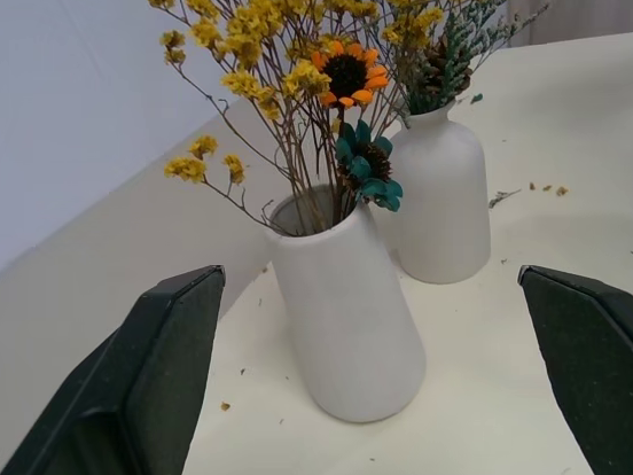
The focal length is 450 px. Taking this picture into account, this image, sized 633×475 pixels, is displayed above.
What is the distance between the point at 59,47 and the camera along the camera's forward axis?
2.080 feet

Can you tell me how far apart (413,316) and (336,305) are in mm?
132

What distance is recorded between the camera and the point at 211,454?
0.296m

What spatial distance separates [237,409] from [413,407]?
125mm

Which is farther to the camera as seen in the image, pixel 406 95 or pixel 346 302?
pixel 406 95

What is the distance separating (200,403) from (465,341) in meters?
0.262

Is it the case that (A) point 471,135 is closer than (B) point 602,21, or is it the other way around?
(A) point 471,135

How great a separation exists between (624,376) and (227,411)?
29.5cm

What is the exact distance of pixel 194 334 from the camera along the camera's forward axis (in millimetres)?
82

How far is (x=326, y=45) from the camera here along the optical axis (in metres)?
0.190

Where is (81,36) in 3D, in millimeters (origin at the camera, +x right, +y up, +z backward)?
(-340, 292, -659)

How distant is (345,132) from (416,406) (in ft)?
0.591

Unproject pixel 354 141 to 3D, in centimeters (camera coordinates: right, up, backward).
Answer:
(1.8, 4.4, -20.8)

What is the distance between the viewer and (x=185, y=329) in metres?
0.078

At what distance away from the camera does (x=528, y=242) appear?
36.9 cm

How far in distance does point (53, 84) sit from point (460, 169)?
0.593 meters

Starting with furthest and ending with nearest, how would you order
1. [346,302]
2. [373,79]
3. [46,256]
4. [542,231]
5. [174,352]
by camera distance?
[46,256], [542,231], [346,302], [373,79], [174,352]

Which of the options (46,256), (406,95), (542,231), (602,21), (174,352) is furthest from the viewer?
(602,21)

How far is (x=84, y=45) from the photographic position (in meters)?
0.664

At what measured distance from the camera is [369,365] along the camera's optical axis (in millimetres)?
253

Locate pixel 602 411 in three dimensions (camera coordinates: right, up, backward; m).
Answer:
(0.048, -0.029, -0.073)

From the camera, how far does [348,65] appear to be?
0.612ft
